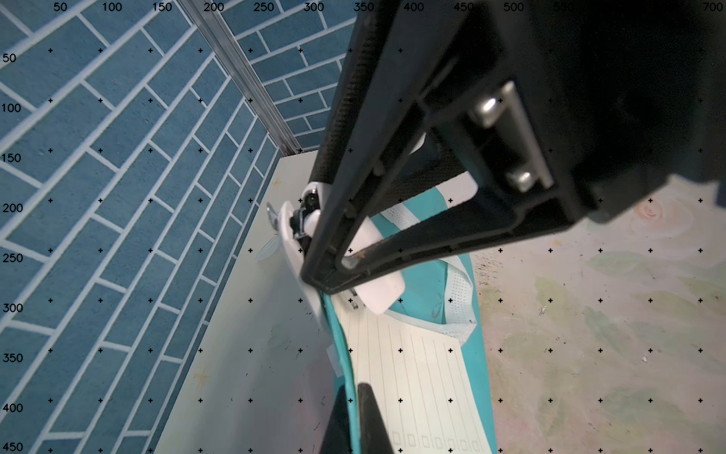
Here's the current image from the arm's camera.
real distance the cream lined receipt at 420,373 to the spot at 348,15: 49.3 cm
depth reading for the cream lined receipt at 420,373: 13.1 cm
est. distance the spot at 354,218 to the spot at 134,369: 44.0 cm
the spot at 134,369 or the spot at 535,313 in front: the spot at 535,313
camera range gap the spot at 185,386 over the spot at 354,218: 31.2 cm
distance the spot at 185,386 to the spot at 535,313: 48.8 cm
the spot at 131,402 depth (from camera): 34.4 cm
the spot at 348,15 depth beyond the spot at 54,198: 12.3 cm
